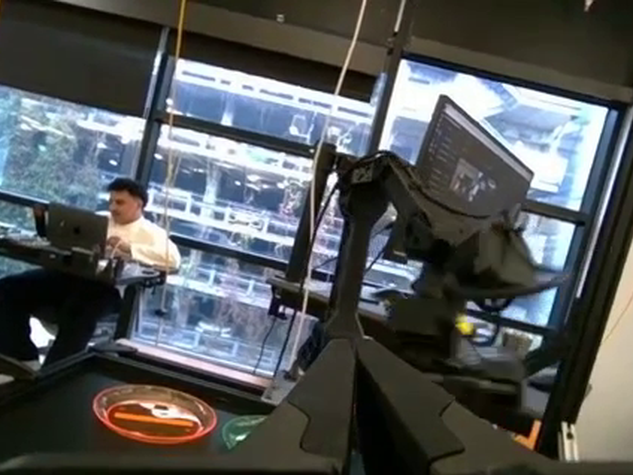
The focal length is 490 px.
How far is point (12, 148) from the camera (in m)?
2.97
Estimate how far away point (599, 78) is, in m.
2.90
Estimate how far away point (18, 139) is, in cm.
296.1
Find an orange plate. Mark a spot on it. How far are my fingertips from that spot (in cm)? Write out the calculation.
Where the fingertips would meet: at (349, 358), depth ≈ 11.0 cm
Orange plate: at (156, 415), depth ≈ 62.6 cm
Forward = object depth − fingertip depth = 62.6 − 11.0 = 51.6 cm
Right of the fingertips ≈ -20.3 cm
Down from the fingertips ≈ 16.5 cm
Straight-line distance = √(forward² + right² + down²) = √(51.6² + (-20.3)² + 16.5²) = 57.9 cm
